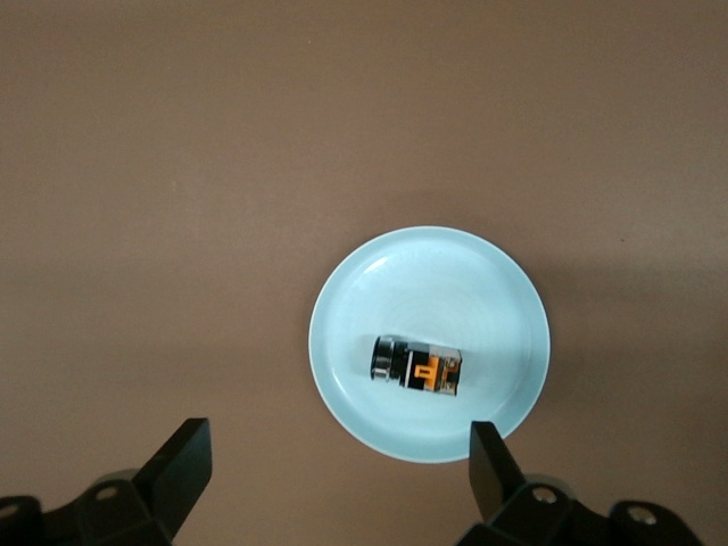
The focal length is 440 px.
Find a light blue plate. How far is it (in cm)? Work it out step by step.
Location: (430, 284)
Edge pixels: (323, 400), (532, 287)
Apparent span = √((532 − 323)² + (400 − 287)²) = 238 px
Actual span ≈ 18.6 cm
Depth = focal length × actual span / apparent span = 440 × 18.6 / 238 = 34.4 cm
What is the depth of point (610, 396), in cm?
34.8
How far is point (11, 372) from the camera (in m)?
0.403
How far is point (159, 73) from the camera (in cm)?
37.3
